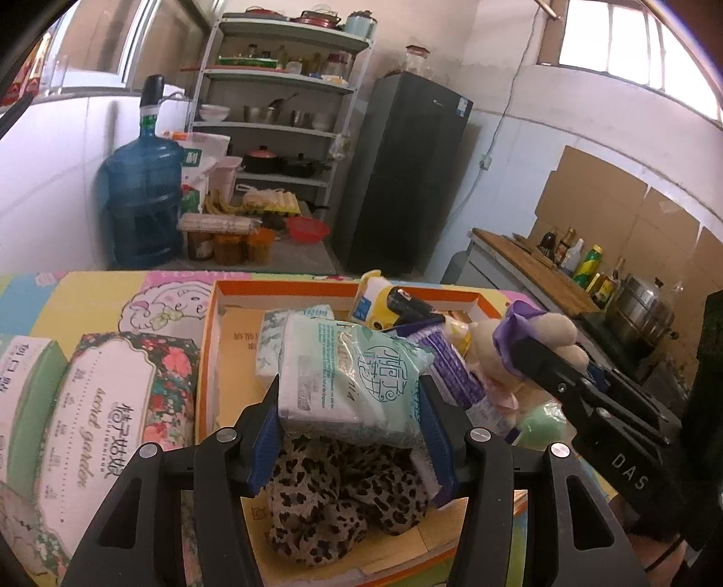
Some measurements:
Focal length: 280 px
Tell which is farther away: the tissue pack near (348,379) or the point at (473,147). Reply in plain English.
The point at (473,147) is farther.
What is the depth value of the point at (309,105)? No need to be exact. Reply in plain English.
Approximately 5ft.
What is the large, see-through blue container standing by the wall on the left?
A water jug
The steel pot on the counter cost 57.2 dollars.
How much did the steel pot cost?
57.2 dollars
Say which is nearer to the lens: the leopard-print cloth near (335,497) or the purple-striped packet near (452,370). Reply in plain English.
That's the leopard-print cloth.
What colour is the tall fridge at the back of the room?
The fridge is dark grey.
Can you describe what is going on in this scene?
A gripper is holding a plastic-wrapped pack above an open box of assorted items on a colourful tabletop. Behind it is a kitchen area with metal shelves of pots and bowls, a tall fridge, and a counter with bottles and a steel pot.
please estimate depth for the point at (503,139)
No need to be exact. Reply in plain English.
5ft.
